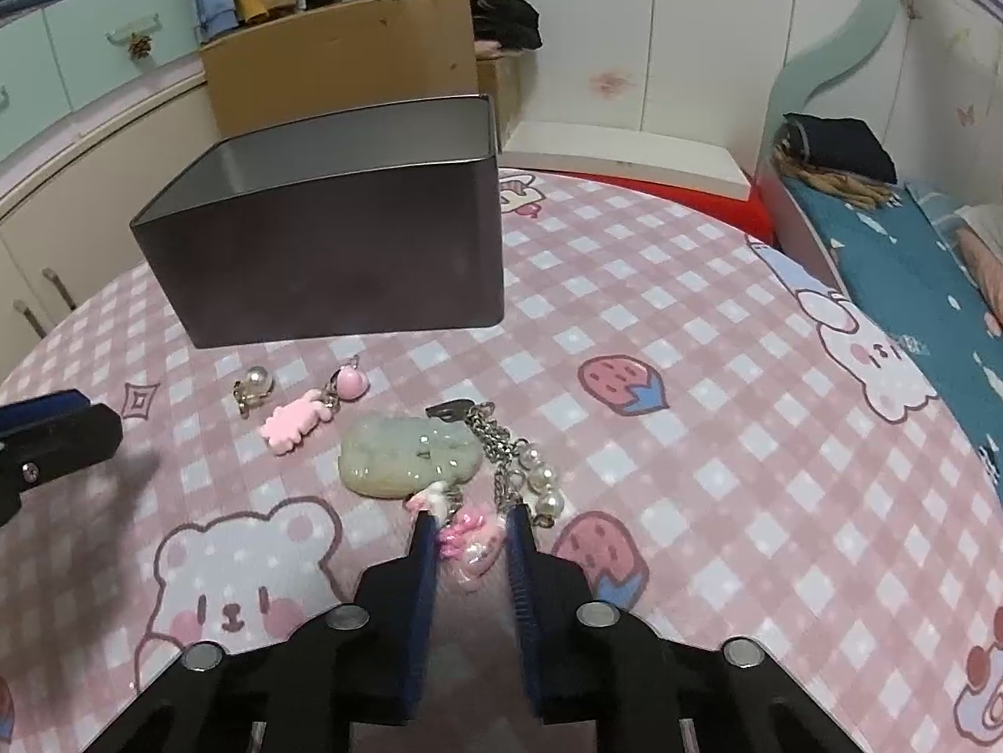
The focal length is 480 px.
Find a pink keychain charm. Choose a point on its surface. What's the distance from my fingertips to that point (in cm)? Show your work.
Where the fingertips would meet: at (472, 545), depth: about 12.9 cm
Pink keychain charm: at (290, 421), depth: about 15.3 cm
Ahead = object depth - fingertip depth = 15.3 - 12.9 = 2.4 cm
Right of the fingertips: about -6.1 cm
Down from the fingertips: about -3.4 cm
Total distance = sqrt(ahead^2 + right^2 + down^2) = sqrt(2.4^2 + (-6.1)^2 + (-3.4)^2) = 7.4 cm
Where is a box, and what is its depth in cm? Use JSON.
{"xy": [363, 220], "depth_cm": 14.6}
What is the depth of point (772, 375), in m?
0.157
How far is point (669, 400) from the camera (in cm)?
15.4
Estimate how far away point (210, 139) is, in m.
0.745
